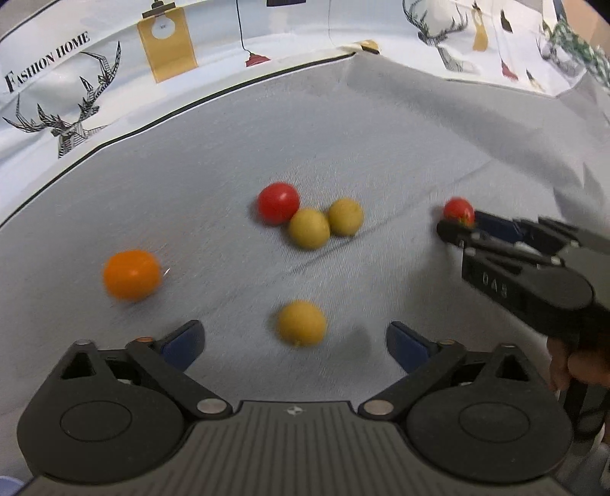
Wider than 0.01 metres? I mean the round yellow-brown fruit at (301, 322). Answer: yes
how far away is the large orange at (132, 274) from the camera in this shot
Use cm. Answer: 16
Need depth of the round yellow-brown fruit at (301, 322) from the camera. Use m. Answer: 0.15
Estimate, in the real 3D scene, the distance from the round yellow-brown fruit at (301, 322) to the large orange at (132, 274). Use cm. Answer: 11
